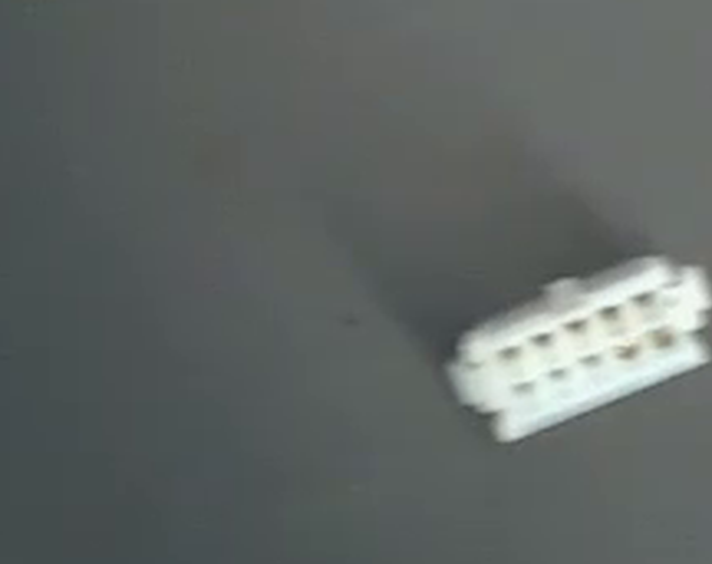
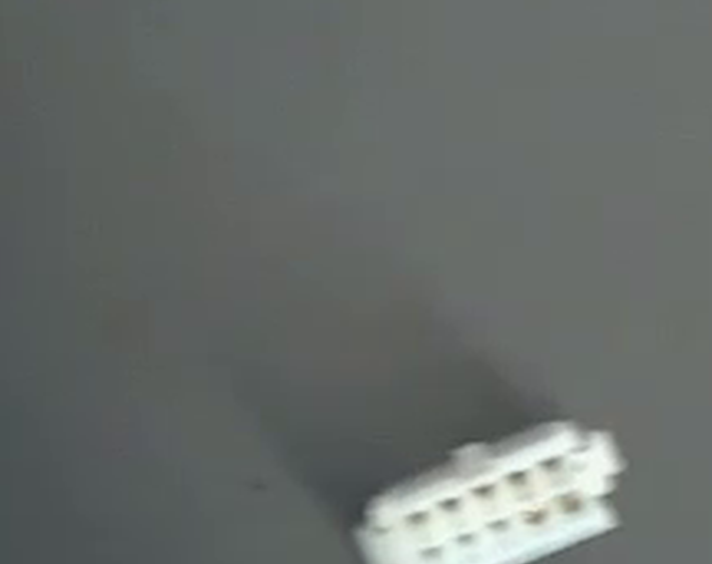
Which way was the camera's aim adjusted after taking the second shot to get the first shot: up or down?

Down.

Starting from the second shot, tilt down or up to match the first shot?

Down.

